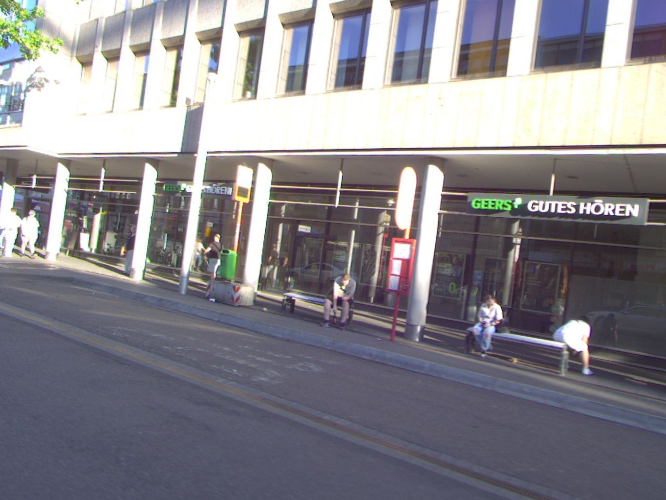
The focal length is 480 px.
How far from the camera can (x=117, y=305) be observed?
11145mm

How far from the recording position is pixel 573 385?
23.9 ft

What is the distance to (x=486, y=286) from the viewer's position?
1270 centimetres

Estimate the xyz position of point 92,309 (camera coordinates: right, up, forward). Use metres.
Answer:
(-4.73, -1.16, 10.12)

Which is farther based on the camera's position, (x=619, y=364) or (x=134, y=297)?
(x=134, y=297)

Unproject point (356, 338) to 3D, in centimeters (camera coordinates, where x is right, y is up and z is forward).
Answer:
(48, -165, 930)

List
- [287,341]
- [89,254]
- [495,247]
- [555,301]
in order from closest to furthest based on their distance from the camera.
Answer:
[287,341] < [555,301] < [495,247] < [89,254]

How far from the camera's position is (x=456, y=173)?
11412 mm

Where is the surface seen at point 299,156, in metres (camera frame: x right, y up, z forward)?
(-0.79, 2.24, 12.29)

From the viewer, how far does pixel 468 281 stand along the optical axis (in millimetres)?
12723

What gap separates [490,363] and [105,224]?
2272cm

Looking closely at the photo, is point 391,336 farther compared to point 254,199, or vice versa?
point 254,199

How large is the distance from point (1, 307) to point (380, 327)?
7602 mm

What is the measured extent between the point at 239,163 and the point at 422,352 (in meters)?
8.69

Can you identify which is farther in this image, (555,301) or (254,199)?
(254,199)

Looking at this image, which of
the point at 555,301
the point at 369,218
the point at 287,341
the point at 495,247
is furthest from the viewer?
the point at 369,218

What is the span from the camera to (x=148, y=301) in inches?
469

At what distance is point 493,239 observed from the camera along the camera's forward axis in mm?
14195

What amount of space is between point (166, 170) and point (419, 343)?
1248cm

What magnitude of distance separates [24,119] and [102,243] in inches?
303

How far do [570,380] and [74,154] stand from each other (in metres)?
18.1

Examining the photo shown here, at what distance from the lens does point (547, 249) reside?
17336 millimetres

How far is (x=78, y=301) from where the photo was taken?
435 inches
